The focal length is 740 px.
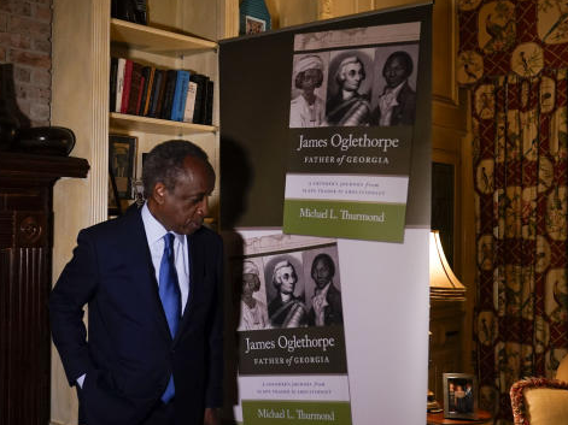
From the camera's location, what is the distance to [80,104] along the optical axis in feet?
9.44

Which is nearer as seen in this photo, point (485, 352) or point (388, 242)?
point (388, 242)

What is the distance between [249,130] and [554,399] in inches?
57.0

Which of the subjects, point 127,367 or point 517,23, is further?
point 517,23

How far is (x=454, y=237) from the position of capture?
4.81 metres

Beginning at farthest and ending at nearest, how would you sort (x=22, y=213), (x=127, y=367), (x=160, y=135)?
(x=160, y=135), (x=22, y=213), (x=127, y=367)

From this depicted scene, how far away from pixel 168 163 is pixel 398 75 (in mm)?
715

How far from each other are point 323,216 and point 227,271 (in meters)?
0.39

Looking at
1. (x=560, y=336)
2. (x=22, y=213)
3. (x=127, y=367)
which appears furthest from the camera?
(x=560, y=336)

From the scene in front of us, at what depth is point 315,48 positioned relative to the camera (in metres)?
2.34

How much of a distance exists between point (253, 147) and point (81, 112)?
0.83 m

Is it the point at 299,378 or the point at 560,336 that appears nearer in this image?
the point at 299,378

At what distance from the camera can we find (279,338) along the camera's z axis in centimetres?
237

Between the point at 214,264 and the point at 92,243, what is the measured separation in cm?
40

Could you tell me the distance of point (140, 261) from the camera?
2073mm

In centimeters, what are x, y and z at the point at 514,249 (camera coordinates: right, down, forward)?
(138, 23, 472)

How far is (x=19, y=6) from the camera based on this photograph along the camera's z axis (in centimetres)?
288

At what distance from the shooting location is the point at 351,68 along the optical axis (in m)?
2.28

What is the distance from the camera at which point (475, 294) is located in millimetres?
4894

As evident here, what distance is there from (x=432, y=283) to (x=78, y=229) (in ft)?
4.98

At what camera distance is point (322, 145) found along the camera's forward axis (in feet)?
7.60

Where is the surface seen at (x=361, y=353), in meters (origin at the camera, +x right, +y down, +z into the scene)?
(0.22, 0.42, 2.24)

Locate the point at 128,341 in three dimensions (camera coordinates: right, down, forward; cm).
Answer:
(-44, 36, 205)
